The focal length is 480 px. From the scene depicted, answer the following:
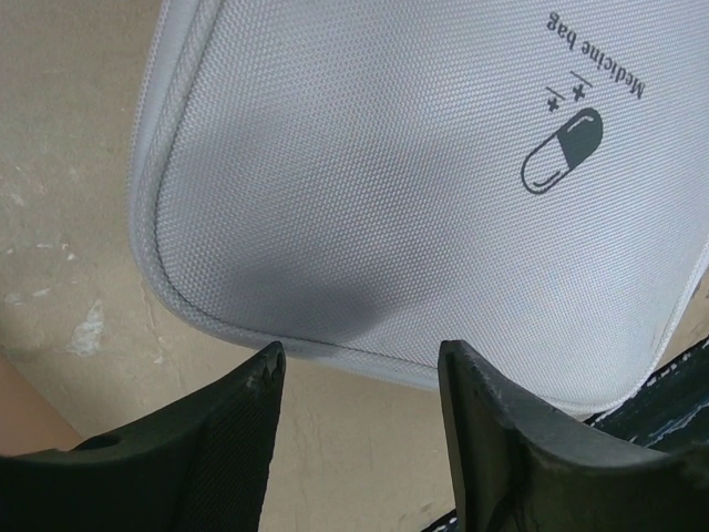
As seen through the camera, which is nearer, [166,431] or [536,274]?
[166,431]

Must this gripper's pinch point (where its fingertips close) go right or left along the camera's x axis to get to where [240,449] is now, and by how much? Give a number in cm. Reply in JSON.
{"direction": "left", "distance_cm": 3.0}

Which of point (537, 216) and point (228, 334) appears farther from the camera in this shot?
point (537, 216)

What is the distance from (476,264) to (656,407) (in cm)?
33.8

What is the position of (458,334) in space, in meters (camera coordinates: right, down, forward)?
(0.040, 0.026, 0.181)

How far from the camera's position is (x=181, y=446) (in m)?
0.077

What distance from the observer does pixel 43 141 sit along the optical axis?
0.207 metres

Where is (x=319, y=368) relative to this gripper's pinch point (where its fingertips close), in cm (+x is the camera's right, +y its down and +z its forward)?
(-2.5, 3.3, 13.2)

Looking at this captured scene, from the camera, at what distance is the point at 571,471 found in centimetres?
5.3

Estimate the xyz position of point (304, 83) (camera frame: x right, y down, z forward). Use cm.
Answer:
(-1.4, -5.2, 13.7)

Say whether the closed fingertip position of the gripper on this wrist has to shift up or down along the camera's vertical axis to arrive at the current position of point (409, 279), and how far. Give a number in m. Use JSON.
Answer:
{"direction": "up", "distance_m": 0.022}

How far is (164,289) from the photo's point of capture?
0.471ft

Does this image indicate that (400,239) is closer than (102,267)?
Yes

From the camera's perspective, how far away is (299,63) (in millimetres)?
136

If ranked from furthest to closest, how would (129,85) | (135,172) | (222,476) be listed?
1. (129,85)
2. (135,172)
3. (222,476)

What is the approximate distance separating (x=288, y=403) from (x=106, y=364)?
3.82 inches

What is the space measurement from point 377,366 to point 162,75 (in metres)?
0.114

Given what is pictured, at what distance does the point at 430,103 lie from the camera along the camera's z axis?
0.490ft

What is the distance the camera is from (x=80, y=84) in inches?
8.08

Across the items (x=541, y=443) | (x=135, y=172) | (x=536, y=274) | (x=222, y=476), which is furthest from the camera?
(x=536, y=274)

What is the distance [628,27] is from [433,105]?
0.088 meters

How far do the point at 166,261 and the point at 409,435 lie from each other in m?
0.230

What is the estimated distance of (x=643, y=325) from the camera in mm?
216

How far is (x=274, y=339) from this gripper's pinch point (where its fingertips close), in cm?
3.3

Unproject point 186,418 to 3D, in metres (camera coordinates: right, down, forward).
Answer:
(-0.031, 0.028, 0.090)

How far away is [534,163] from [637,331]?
0.358ft

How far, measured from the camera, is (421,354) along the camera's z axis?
0.179m
